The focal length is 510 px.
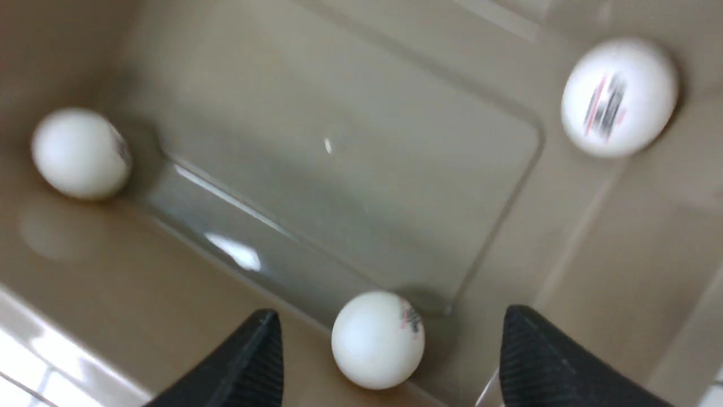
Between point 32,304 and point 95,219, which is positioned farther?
point 95,219

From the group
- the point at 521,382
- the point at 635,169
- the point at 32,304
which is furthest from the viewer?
the point at 635,169

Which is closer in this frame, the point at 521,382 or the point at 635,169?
the point at 521,382

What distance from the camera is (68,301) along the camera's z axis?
0.193 m

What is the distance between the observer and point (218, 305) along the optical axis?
243 millimetres

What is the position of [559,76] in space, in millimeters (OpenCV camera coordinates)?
(97, -65, 252)

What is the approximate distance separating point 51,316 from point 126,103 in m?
0.155

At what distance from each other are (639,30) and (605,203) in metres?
0.079

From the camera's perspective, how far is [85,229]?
24.3 cm

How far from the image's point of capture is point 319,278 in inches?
10.79

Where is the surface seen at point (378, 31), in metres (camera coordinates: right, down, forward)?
(0.009, -0.095, 0.276)

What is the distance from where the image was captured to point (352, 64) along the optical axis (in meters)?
0.280

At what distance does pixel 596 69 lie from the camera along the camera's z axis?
217 mm

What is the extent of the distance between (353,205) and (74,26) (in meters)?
0.166

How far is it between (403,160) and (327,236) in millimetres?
57

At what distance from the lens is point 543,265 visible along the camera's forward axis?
25.4 centimetres

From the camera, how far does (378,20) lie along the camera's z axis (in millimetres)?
275

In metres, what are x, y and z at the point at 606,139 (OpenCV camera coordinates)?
(0.106, -0.030, 0.222)

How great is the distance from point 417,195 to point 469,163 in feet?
0.103

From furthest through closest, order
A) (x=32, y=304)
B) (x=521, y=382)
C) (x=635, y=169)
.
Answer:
1. (x=635, y=169)
2. (x=32, y=304)
3. (x=521, y=382)

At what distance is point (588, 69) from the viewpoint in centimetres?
22.0

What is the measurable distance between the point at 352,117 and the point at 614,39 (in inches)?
5.17

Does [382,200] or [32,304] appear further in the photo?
[382,200]
